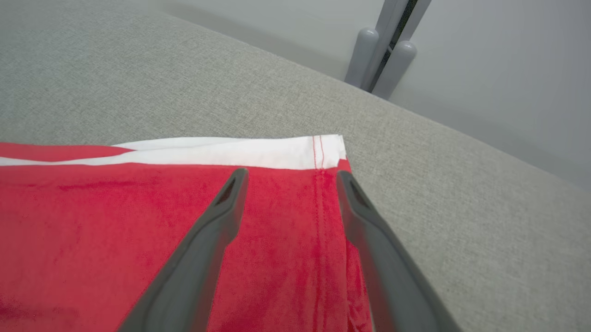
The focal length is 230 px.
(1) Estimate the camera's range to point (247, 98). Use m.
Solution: 0.216 m.
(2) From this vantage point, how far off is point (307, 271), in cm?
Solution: 15.2 cm.
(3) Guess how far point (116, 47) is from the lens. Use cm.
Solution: 23.4 cm.
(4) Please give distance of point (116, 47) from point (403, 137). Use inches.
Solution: 12.2 in.
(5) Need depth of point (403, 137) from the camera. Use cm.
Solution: 21.2 cm.
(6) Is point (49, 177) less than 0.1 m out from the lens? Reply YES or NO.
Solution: NO.
